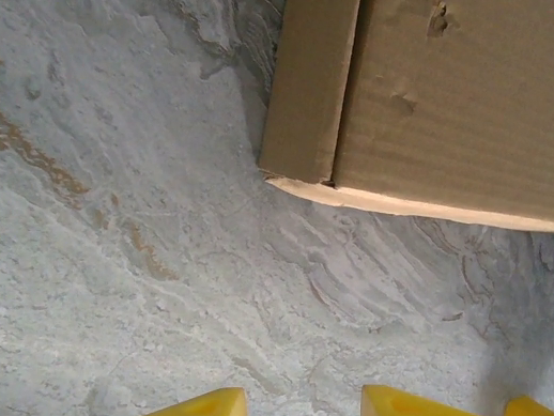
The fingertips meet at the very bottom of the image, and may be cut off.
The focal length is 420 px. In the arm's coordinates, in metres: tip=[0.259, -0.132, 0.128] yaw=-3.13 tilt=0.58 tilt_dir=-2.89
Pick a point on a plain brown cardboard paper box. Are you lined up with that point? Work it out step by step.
Plain brown cardboard paper box: at (476, 108)
Spot straight below the gripper: (159, 262)
Error right in the image ~ 0.131 m
Error up in the image ~ 0.064 m
Image right, in the arm's axes = (cos(yaw), sin(yaw)) = (cos(-3.13), sin(-3.13)) = (-1.000, -0.012)
Image up, in the arm's axes = (-sin(yaw), cos(yaw)) = (0.012, -1.000)
Move = error right * image right + error up * image up = 0.131 * (-1.000, -0.012) + 0.064 * (0.012, -1.000) = (-0.130, -0.066) m
Goal = tip + move = (0.259, -0.132) + (-0.130, -0.066) = (0.129, -0.198) m
Distance to move = sqrt((-0.130)**2 + (-0.066)**2) = 0.146 m
Lined up (within 0.02 m)? 0.146 >= 0.02, so no
